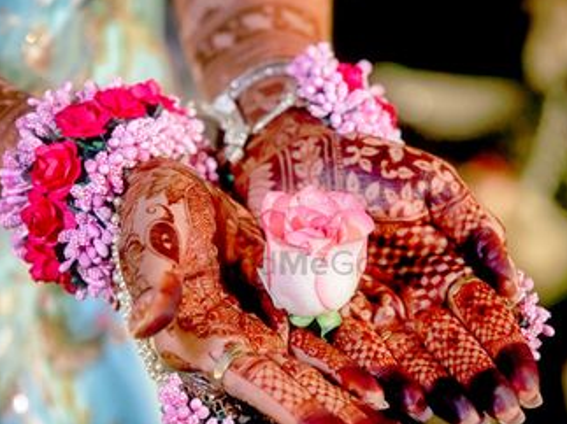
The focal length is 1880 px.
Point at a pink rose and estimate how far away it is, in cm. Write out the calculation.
Location: (313, 249)
Endpoints: (306, 318), (320, 190)
Size in the image = sqrt((320 - 306)^2 + (318 - 190)^2) = 129 px
Real size: about 4.8 cm
Depth = focal length * real size / size in the image = 1880 * 4.8 / 129 = 70.0 cm
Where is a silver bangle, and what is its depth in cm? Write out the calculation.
Location: (234, 111)
Endpoints: (222, 149), (287, 60)
Size in the image = sqrt((287 - 222)^2 + (149 - 60)^2) = 110 px
Real size: about 5.2 cm
Depth = focal length * real size / size in the image = 1880 * 5.2 / 110 = 88.9 cm
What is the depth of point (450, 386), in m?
0.721
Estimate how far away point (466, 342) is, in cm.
73.8
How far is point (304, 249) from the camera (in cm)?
70.0
